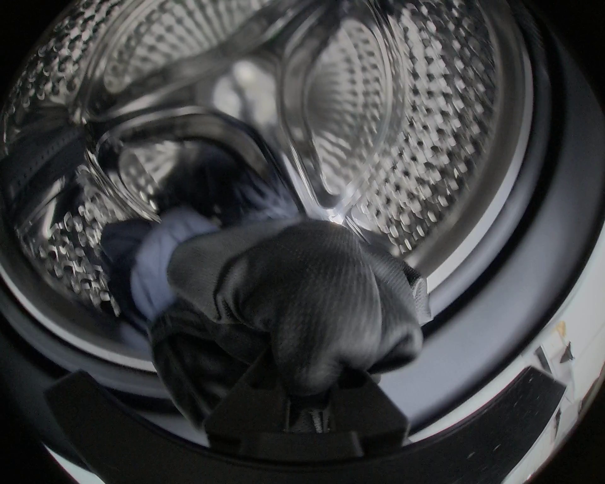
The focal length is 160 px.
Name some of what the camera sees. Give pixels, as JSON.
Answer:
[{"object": "drum", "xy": [453, 126]}]

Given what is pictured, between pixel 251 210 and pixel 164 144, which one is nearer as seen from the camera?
pixel 164 144

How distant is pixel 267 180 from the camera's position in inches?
9.81

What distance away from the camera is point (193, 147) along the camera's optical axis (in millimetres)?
194

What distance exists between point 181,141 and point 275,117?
0.14 meters

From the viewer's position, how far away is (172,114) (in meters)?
0.14

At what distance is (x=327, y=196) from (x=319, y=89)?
0.17 m

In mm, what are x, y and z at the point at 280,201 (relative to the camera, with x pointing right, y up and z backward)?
(-38, 70, -281)

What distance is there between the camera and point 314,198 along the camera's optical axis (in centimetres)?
28.5

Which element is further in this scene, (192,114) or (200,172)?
(200,172)

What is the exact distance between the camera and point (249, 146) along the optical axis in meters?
0.20

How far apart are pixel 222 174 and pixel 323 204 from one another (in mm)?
186

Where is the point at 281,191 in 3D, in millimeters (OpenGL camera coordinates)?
(-34, 83, -266)

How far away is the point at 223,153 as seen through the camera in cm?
21.2

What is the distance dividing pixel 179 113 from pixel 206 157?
83 mm

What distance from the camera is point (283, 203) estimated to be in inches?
11.23

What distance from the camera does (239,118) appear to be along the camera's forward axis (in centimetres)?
16.7

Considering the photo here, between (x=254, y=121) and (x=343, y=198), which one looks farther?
(x=343, y=198)
